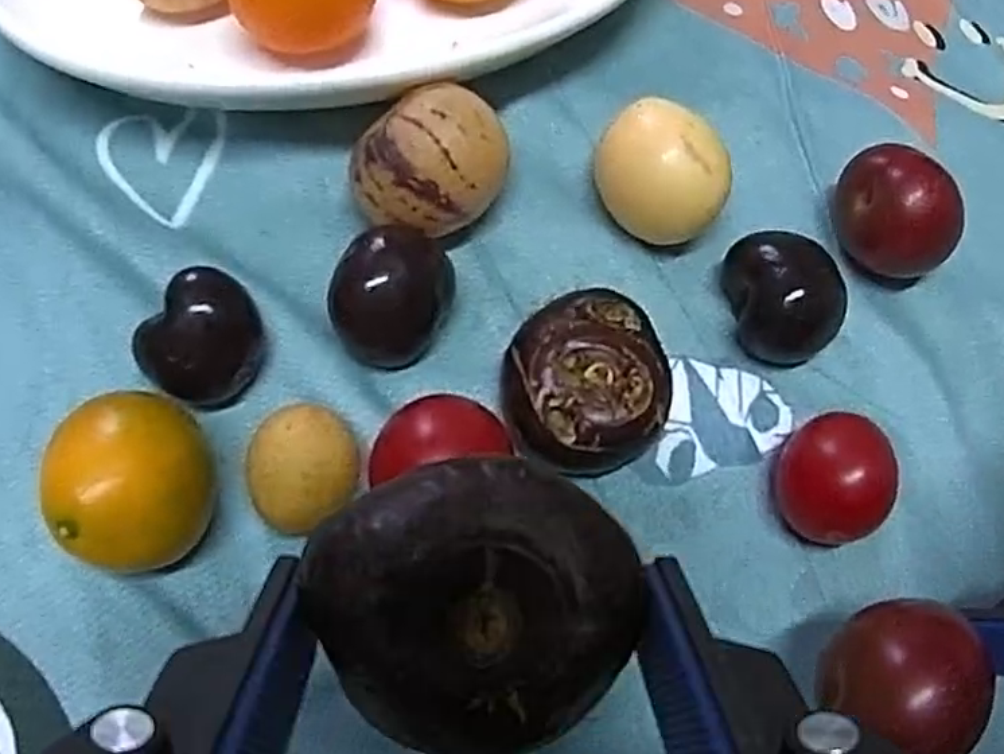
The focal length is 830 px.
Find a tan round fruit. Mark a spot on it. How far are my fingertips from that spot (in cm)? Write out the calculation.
Where the fingertips would meet: at (470, 579), depth ≈ 13.1 cm
Tan round fruit: at (431, 162), depth ≈ 18.8 cm
Forward = object depth - fingertip depth = 18.8 - 13.1 = 5.7 cm
Right of the fingertips ≈ -0.9 cm
Down from the fingertips ≈ -8.1 cm
Straight-line distance = √(forward² + right² + down²) = √(5.7² + (-0.9)² + (-8.1)²) = 9.9 cm
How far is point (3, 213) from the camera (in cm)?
20.7
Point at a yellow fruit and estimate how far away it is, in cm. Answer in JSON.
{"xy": [124, 471], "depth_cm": 15.0}
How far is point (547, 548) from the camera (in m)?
0.111
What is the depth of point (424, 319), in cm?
19.1
